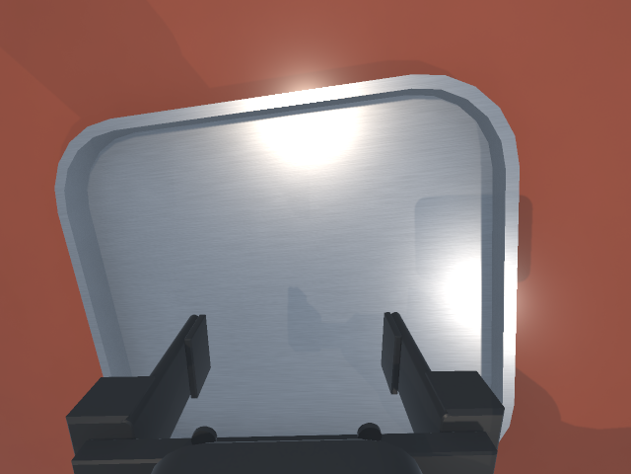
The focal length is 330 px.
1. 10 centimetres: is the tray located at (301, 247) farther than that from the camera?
Yes
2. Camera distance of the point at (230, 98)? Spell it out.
Twenty centimetres
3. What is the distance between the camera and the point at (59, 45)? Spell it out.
Twenty-one centimetres
